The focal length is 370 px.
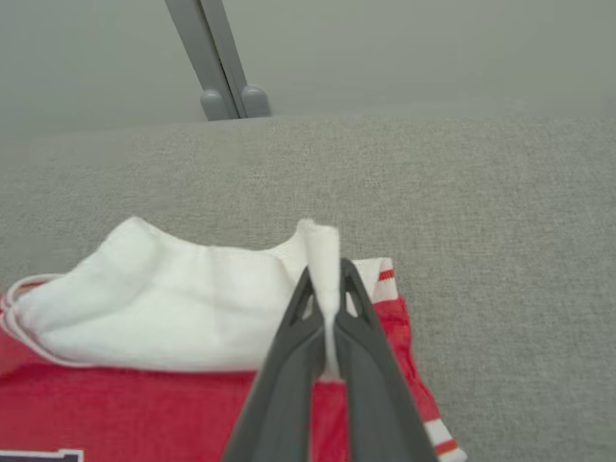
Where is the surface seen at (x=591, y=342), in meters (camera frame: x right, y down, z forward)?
(0.125, 0.049, 0.156)

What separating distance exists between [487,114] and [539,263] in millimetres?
136

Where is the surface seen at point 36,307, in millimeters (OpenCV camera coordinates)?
(-91, 26, 122)

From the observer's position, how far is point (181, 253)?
0.133 meters

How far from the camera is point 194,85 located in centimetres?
58.4

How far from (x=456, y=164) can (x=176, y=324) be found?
194mm

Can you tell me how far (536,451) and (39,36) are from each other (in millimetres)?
735

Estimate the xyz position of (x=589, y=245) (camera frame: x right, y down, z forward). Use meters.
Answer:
(0.147, 0.008, 0.186)

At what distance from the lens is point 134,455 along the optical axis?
0.472ft

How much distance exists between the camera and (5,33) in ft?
1.770

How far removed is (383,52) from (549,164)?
1.169 ft

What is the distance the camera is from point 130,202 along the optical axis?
247mm

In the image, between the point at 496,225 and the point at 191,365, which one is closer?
the point at 191,365

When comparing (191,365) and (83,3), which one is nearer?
(191,365)

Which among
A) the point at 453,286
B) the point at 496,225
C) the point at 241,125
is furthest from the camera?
the point at 241,125

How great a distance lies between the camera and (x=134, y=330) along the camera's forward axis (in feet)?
0.405

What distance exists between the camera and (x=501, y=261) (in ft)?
0.611

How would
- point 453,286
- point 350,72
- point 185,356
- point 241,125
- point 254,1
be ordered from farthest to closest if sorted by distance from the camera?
point 350,72, point 254,1, point 241,125, point 453,286, point 185,356

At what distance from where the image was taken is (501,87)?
1.738 feet

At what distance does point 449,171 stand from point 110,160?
25.1 cm

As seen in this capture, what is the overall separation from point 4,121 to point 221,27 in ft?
1.560

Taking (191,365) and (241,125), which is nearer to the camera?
(191,365)

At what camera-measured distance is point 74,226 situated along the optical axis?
0.783ft
